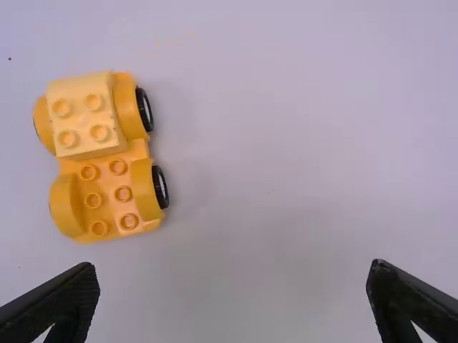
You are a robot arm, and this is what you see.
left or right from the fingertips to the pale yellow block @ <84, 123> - left
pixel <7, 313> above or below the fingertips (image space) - below
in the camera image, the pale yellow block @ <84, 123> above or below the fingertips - above
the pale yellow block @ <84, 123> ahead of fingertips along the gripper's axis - 6.9 cm
